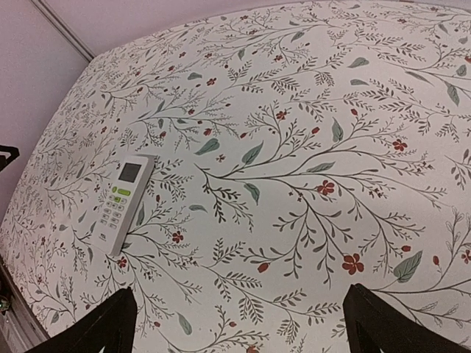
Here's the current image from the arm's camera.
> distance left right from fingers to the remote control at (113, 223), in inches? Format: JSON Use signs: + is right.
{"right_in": -6.1}
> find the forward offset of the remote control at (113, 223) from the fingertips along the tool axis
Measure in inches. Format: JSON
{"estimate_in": 6.9}
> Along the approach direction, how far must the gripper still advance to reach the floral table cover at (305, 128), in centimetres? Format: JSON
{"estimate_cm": 20.1}
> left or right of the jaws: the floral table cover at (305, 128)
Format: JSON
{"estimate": "right"}
